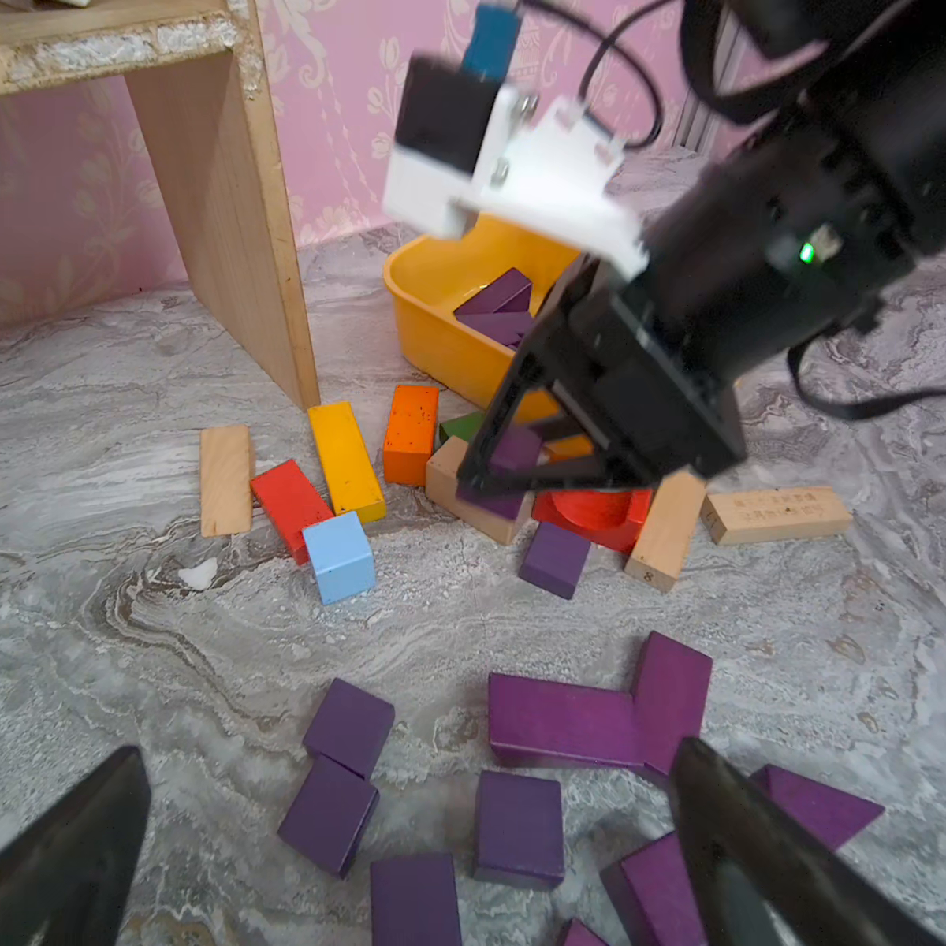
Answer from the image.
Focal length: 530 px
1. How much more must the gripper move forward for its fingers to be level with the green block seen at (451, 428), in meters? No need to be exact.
About 0.26 m along the axis.
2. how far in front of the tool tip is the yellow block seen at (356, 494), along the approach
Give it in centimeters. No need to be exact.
About 21 cm.
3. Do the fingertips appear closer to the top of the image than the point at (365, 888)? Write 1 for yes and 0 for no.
1.
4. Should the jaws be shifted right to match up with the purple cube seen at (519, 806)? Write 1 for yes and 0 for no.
1
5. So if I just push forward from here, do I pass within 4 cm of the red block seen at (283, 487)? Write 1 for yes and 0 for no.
0
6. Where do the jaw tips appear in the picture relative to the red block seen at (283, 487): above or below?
The jaw tips appear below the red block seen at (283, 487) in the picture.
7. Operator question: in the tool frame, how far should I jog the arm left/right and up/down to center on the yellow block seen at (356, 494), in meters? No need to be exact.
It's 0.03 m left and 0.07 m down.
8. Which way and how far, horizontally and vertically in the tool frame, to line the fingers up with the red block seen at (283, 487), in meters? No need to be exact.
Go 0.08 m left and 0.07 m down.
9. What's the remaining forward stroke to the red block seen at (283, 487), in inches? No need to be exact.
That'd be 9 in.
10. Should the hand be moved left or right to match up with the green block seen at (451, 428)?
Going by the photo, right.
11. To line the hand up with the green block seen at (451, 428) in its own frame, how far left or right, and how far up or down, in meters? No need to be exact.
Go 0.03 m right and 0.05 m down.
